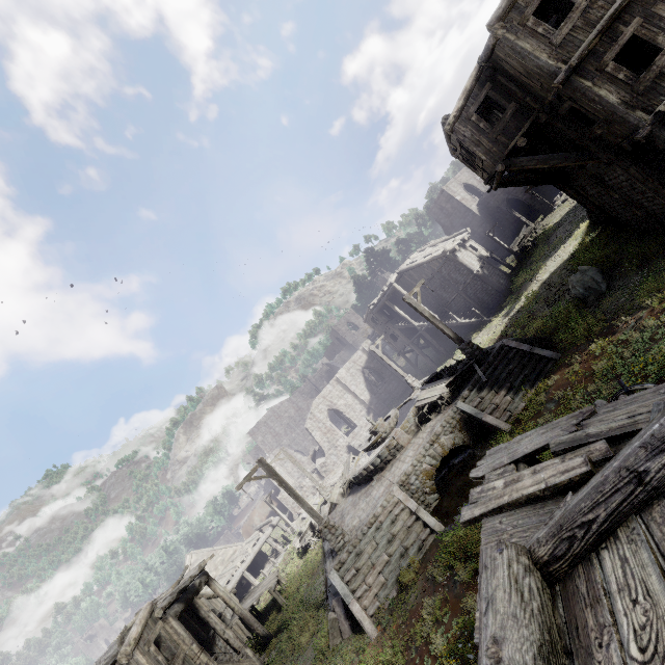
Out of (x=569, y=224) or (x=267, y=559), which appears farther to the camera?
(x=267, y=559)

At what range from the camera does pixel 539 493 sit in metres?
4.16

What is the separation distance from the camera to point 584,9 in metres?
9.62

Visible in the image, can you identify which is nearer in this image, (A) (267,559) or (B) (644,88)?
(B) (644,88)

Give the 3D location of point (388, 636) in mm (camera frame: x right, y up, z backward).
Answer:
(1604, -8769, -9594)

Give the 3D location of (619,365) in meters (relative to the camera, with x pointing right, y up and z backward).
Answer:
(8.18, -0.93, -9.47)

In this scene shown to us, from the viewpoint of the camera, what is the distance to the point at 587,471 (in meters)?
3.82

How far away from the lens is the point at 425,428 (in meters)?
15.6

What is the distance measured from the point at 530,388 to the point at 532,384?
0.54 feet

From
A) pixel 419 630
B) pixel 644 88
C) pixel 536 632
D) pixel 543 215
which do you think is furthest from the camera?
pixel 543 215

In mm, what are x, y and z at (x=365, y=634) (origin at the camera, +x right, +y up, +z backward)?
(1014, -9355, -10305)

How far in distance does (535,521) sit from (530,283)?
25368mm

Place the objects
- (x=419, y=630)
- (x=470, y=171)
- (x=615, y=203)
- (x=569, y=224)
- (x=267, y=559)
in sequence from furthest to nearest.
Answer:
(x=470, y=171)
(x=267, y=559)
(x=569, y=224)
(x=615, y=203)
(x=419, y=630)

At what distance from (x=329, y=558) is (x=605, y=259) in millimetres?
18912

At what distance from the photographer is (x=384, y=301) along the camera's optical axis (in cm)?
3494

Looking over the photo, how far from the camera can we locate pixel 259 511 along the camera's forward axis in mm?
44844

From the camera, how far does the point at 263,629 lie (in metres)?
17.0

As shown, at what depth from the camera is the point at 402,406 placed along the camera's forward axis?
21219 mm

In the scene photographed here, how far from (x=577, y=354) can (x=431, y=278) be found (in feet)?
70.7

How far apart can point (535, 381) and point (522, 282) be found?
53.9 feet

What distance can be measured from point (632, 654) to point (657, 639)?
0.18 meters

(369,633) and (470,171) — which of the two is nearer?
(369,633)

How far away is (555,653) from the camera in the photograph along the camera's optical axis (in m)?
2.15
